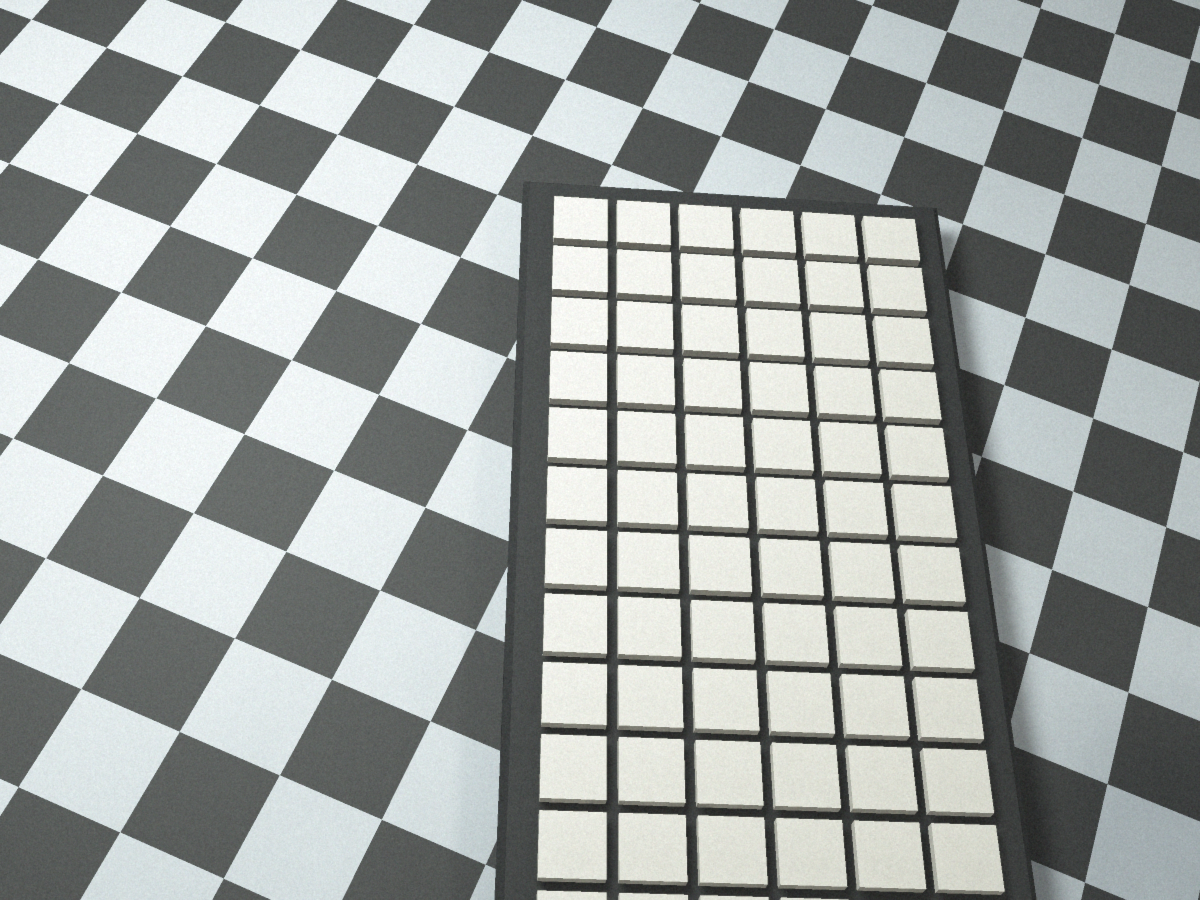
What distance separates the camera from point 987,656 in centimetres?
39.8

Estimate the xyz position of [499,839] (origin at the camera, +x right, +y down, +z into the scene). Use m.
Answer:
(-0.024, 0.092, 0.363)

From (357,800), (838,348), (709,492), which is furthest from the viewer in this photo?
(838,348)

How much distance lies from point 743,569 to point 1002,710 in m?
0.075

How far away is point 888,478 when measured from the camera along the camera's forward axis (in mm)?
424

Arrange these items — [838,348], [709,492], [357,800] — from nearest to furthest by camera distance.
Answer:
[357,800] < [709,492] < [838,348]

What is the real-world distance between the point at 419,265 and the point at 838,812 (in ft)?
0.674

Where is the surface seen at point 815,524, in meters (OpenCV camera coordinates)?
(0.058, 0.020, 0.411)

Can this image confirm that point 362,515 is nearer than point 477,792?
No

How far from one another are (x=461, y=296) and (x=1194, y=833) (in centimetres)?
25.2

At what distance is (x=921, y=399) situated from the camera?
435mm

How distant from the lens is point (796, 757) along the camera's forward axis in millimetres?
376

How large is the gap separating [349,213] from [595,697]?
0.181 metres

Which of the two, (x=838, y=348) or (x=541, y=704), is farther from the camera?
(x=838, y=348)

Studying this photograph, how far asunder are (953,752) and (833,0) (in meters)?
0.286

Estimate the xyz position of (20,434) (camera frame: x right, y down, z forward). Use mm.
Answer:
(-160, -4, 422)

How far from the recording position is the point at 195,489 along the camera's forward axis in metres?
0.418

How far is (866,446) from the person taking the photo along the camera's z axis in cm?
42.5

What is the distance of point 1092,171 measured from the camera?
51.1 centimetres

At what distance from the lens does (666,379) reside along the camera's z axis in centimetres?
43.1

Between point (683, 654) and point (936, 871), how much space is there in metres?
0.080

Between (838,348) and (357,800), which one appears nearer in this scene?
(357,800)

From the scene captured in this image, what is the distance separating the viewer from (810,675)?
38.7cm
